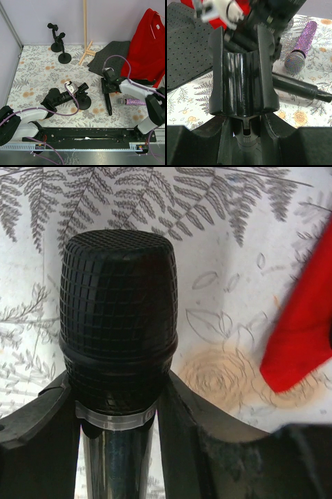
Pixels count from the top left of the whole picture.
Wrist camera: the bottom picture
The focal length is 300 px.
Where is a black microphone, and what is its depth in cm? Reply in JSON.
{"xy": [116, 298], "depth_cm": 9.2}
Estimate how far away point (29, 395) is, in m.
0.175
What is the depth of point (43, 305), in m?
0.152
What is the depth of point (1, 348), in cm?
16.4
